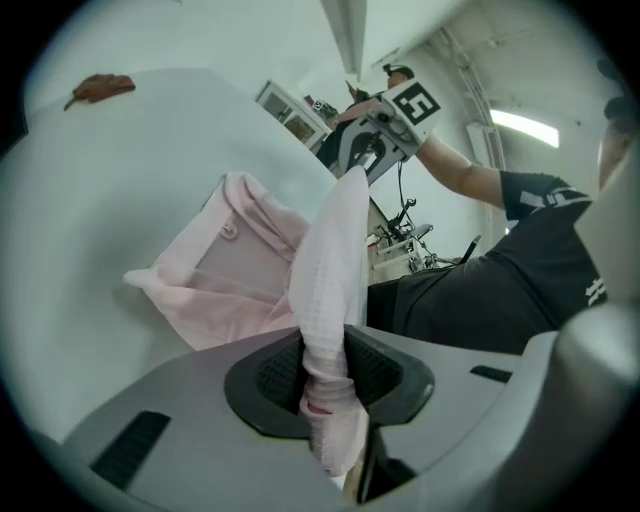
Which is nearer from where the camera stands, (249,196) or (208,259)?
(208,259)

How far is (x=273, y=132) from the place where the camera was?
0.415 m

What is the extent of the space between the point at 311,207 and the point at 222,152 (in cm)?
25.8

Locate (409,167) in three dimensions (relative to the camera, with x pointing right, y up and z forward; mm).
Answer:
(1973, 2029, 2924)

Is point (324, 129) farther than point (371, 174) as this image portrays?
Yes

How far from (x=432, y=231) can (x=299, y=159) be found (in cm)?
427.1

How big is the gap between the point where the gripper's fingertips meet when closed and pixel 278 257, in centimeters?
18.6

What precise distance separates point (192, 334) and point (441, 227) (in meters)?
4.698

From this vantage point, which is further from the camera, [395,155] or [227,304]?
[395,155]

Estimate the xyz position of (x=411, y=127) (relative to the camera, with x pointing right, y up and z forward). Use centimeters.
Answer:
(12.6, 18.5, 16.0)

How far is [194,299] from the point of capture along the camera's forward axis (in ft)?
0.483

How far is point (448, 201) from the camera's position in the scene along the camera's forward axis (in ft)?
10.001

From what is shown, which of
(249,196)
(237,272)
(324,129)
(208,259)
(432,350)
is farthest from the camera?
(324,129)

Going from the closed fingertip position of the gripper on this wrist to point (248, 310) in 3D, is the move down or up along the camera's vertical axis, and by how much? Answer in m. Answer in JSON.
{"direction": "down", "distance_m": 0.024}

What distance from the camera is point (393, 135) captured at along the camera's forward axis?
0.192 m

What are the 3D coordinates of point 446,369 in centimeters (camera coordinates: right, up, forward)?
(5.3, -5.0, 4.5)

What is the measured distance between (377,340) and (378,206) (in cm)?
412.0

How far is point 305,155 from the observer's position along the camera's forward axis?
508mm

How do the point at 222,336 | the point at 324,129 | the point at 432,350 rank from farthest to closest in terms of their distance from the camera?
the point at 324,129 > the point at 222,336 > the point at 432,350

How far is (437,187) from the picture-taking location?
9.744 ft

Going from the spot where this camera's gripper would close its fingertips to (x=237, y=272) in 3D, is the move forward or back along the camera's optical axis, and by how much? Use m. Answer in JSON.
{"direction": "forward", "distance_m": 0.093}

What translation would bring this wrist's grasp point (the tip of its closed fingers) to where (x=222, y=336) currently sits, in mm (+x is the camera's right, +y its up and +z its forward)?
(-136, -50, 46)

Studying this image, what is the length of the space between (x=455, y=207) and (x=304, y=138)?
4.096 meters

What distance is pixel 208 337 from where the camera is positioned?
0.144 meters

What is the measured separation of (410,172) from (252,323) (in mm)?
4046

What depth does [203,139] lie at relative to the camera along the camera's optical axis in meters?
0.219

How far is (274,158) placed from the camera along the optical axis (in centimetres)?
37.1
